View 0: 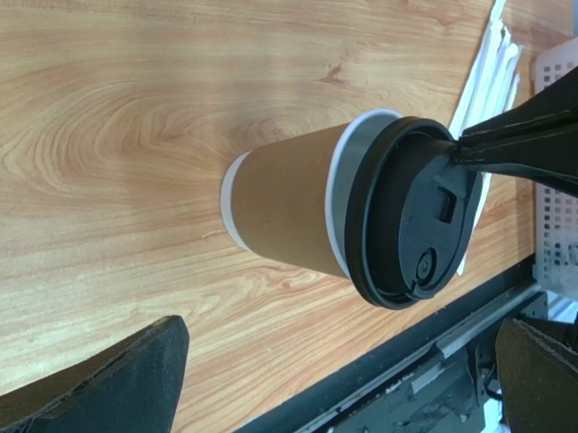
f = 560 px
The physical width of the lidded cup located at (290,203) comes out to 80 mm.
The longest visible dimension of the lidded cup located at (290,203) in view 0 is 122 mm.
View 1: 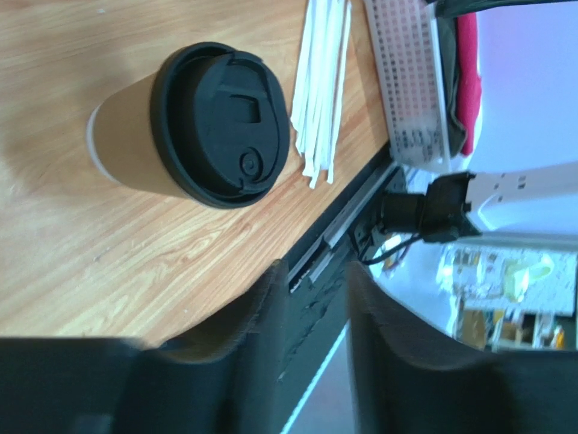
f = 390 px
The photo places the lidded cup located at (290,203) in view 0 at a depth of 259 mm.
